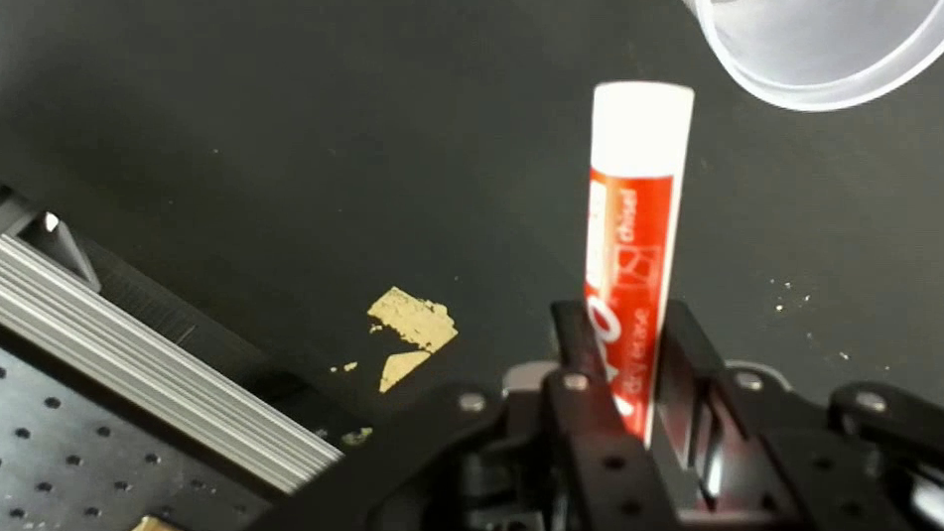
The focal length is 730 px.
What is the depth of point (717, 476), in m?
0.126
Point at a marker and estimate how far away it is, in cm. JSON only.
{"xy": [636, 238], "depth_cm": 14.3}
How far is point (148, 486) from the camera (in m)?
0.368
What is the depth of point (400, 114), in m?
0.361
